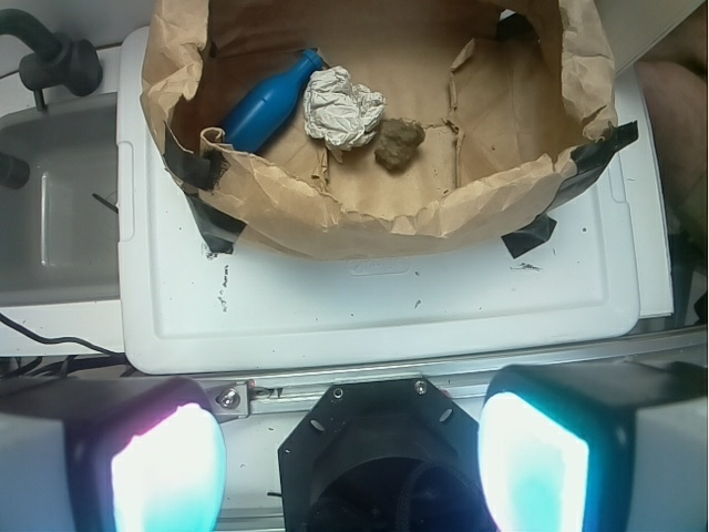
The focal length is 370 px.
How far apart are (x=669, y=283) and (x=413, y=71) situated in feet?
0.903

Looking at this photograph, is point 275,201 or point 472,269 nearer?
point 275,201

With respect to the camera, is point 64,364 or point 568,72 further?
point 64,364

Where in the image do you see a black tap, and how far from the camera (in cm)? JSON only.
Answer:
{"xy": [51, 55], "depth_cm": 27.4}

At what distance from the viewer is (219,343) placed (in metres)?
0.286

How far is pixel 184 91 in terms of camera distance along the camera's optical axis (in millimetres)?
178

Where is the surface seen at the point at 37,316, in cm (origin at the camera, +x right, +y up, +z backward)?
(-27.7, -4.1, -31.7)

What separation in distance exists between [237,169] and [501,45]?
0.259m

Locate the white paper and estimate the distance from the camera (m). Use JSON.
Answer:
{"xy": [342, 105], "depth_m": 0.255}

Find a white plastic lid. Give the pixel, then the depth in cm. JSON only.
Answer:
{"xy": [366, 311], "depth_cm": 28.3}

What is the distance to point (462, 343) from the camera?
0.918 feet

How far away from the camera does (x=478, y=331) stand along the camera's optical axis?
280 millimetres

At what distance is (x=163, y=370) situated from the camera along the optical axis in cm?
29.0

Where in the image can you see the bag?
(366, 215)

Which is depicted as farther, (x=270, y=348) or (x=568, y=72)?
(x=270, y=348)

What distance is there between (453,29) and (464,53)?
28 mm

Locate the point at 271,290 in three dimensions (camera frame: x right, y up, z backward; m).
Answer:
(-0.051, -0.015, -0.286)

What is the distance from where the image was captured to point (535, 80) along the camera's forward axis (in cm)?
27.6

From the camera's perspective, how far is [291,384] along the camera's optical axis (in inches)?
11.20

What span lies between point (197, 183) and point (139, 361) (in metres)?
0.189

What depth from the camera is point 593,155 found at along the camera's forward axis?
6.71 inches
